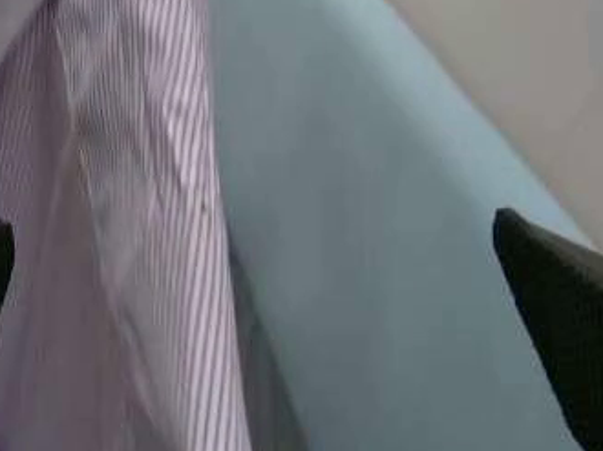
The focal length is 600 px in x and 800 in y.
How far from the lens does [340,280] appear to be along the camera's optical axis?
84.9 cm

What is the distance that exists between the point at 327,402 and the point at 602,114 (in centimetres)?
42.5

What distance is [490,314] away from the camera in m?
0.67

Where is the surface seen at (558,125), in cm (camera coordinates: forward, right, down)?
(67.3, 26.4, -7.9)

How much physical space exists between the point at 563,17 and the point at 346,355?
1.290 ft

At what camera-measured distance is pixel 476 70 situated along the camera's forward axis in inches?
29.55

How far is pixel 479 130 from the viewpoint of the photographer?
730mm

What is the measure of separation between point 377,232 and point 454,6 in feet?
0.76

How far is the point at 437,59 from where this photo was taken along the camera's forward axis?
0.79 m

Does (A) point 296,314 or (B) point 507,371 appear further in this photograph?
(A) point 296,314

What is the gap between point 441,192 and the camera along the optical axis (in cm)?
74.4

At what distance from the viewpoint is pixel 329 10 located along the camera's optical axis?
90.0cm

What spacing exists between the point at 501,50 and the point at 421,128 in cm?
11.1

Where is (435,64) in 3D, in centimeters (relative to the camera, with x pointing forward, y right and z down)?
(78.8, 16.5, -15.2)

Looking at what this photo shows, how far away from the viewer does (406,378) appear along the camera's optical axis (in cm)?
74.1

